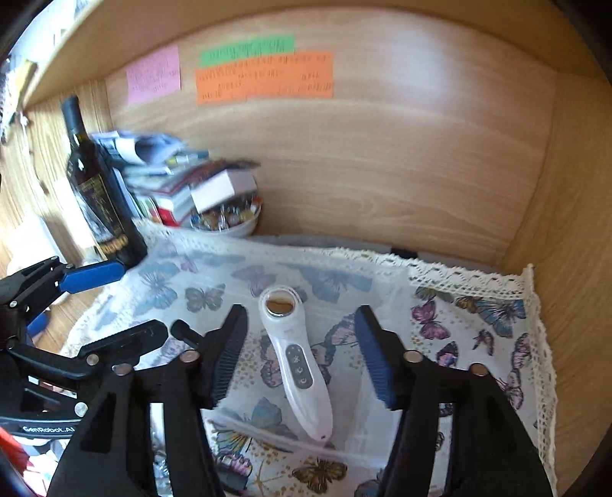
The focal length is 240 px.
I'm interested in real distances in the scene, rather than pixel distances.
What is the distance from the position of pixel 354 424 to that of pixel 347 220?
27.5cm

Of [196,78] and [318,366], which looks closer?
[318,366]

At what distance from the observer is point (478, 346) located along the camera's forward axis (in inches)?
7.60

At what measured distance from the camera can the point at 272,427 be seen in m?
0.158

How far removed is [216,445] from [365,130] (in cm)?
37.1

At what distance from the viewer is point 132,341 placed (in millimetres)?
90

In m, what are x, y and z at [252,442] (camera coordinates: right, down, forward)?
(-0.039, 0.155, 0.145)

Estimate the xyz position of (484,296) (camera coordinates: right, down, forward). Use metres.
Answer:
(0.241, 0.056, 0.236)

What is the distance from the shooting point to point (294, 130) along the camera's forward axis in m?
0.286

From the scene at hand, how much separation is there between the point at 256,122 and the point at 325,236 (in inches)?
7.94

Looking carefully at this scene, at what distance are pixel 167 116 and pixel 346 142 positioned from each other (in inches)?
11.96

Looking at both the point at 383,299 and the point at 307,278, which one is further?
the point at 307,278

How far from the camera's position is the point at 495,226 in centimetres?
26.8

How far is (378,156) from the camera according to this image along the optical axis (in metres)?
0.277

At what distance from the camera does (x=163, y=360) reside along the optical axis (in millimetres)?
199

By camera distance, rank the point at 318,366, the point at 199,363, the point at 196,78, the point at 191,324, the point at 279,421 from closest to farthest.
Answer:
the point at 199,363, the point at 279,421, the point at 318,366, the point at 191,324, the point at 196,78

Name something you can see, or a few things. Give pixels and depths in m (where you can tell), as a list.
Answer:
- butterfly-print cloth (478, 317): 0.223 m
- clear plastic box (367, 413)
- dark wine bottle (100, 199): 0.225 m

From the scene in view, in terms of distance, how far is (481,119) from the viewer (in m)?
0.191
